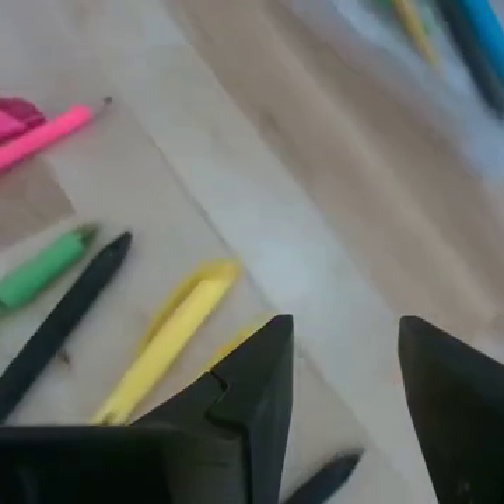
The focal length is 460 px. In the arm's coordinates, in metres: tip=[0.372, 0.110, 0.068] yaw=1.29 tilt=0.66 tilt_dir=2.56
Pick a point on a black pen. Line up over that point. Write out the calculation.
Black pen: at (0, 401)
Spot straight below the gripper: (287, 353)
Error right in the picture ≈ -0.101 m
Error up in the picture ≈ -0.018 m
Picture right, in the arm's axes = (cos(yaw), sin(yaw)) = (cos(1.29), sin(1.29)) = (0.277, 0.961)
Picture up, in the arm's axes = (-sin(yaw), cos(yaw)) = (-0.961, 0.277)
Move = error right × picture right + error up × picture up = -0.101 × (0.277, 0.961) + (-0.018) × (-0.961, 0.277) = (-0.011, -0.102) m
Target = tip + move = (0.372, 0.110) + (-0.011, -0.102) = (0.361, 0.008) m
Distance to move = √((-0.011)² + (-0.102)²) = 0.103 m
Lined up before moving (within 0.02 m)? 0.103 ≥ 0.02, so no
